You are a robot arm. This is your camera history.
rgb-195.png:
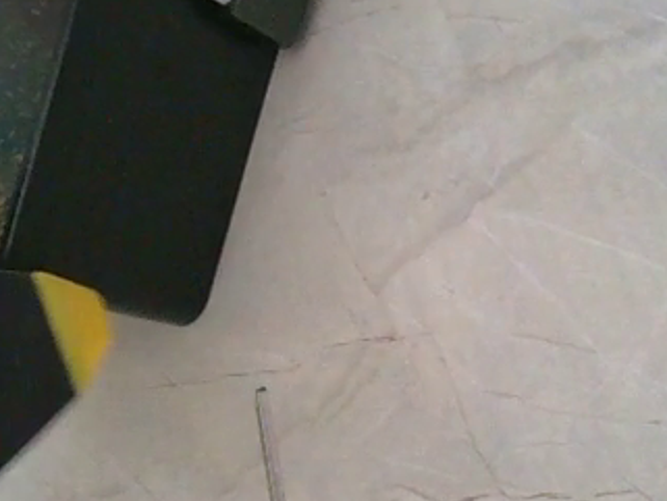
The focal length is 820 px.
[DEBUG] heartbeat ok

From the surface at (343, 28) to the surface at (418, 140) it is 0.06 m.
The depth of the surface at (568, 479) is 0.21 m.
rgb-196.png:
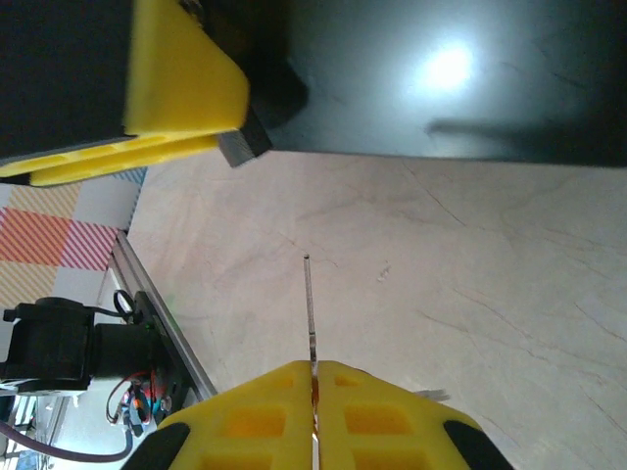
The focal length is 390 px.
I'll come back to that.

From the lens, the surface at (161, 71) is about 0.08 m away.
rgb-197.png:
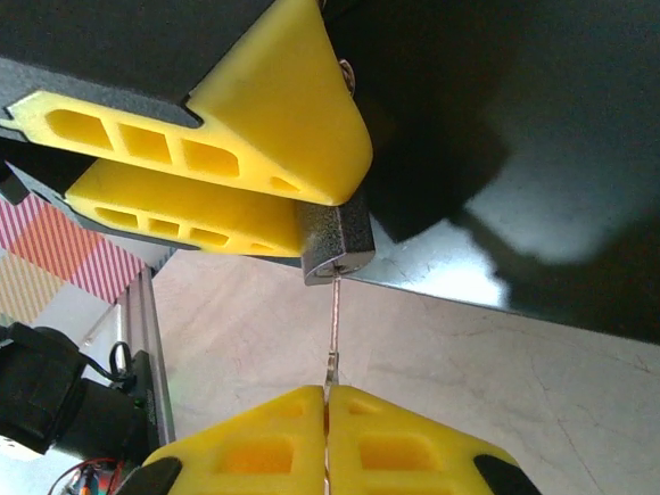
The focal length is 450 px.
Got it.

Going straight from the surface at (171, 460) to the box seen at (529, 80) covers 0.08 m.
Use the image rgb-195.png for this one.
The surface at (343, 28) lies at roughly 0.29 m from the camera.
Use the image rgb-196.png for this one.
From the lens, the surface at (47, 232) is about 0.62 m away.
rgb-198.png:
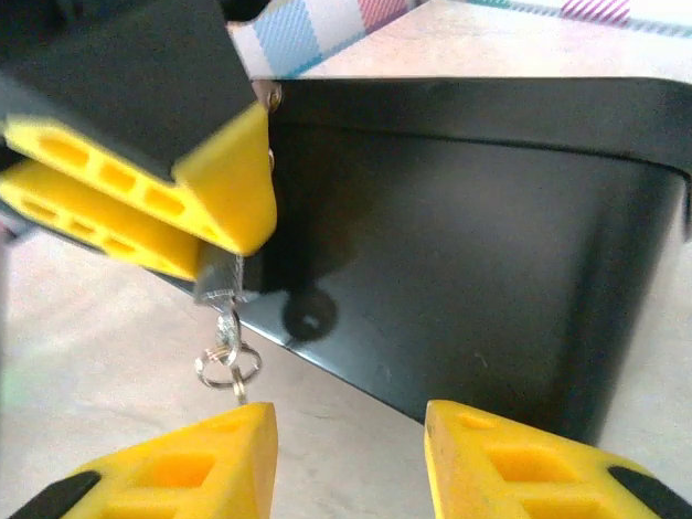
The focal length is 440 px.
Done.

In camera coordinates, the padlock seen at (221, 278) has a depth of 0.13 m.
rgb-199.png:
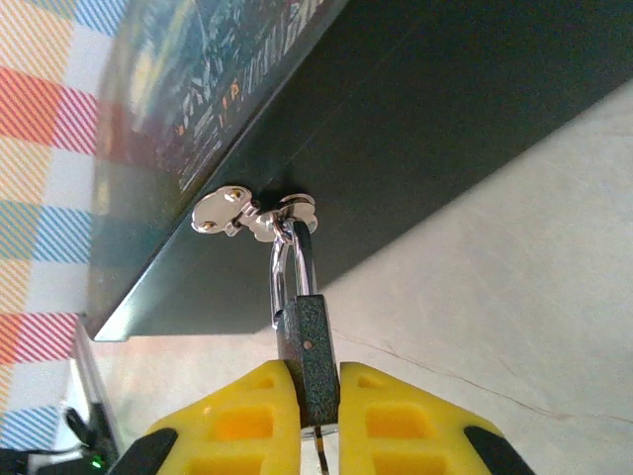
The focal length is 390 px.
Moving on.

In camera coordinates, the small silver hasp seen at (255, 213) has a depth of 0.10 m.
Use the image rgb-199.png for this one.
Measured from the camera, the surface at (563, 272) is 0.11 m away.
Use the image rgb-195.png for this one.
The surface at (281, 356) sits 0.27 m from the camera.
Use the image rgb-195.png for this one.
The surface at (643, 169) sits 0.22 m from the camera.
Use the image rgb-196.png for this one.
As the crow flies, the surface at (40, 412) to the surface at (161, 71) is 1.15 m.
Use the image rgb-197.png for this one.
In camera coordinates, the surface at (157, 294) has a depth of 0.59 m.
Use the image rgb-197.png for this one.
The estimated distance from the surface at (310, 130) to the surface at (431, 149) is 0.03 m.
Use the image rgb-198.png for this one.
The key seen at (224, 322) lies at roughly 0.13 m from the camera.
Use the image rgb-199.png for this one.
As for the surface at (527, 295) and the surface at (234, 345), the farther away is the surface at (234, 345).
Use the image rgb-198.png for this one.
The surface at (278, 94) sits 0.15 m from the camera.
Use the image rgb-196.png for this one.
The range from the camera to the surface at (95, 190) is 0.64 m.
